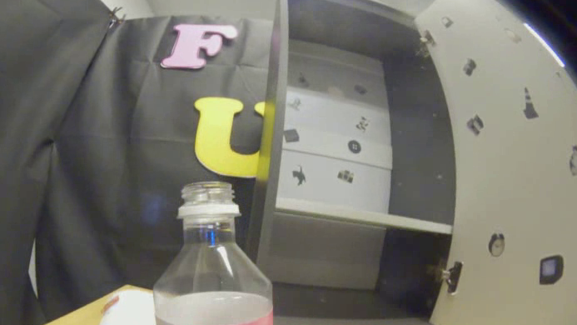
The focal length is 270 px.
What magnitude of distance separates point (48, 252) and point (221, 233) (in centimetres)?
99.0

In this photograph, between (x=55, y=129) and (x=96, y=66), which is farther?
(x=96, y=66)

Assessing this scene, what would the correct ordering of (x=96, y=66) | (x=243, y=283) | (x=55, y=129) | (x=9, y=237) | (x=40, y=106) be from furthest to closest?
1. (x=96, y=66)
2. (x=55, y=129)
3. (x=40, y=106)
4. (x=9, y=237)
5. (x=243, y=283)

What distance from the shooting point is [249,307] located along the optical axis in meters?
0.096

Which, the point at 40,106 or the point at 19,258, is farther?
the point at 40,106

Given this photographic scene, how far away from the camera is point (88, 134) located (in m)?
0.753

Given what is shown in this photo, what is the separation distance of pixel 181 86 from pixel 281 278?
0.814 metres

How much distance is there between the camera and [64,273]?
0.613 m

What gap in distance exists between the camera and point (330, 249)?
62.1 centimetres

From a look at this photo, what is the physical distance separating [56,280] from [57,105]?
0.762 meters

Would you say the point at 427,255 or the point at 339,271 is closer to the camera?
the point at 427,255

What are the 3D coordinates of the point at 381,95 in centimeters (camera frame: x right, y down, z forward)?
(31.4, -25.9, 82.5)

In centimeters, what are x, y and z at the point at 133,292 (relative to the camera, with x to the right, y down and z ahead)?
(-28.1, 26.7, 37.5)

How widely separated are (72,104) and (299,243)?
0.984m

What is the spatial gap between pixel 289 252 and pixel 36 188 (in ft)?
2.751

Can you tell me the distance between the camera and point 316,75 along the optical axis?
805mm

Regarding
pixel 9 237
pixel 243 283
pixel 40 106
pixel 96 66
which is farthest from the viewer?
pixel 96 66

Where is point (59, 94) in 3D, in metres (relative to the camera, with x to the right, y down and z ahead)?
(-0.796, -0.357, 0.698)

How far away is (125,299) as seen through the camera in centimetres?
34.3

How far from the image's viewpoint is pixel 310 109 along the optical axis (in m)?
0.756

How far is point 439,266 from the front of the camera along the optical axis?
1.351 ft

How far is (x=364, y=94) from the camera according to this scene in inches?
31.98

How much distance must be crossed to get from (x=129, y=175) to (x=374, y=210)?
2.520ft
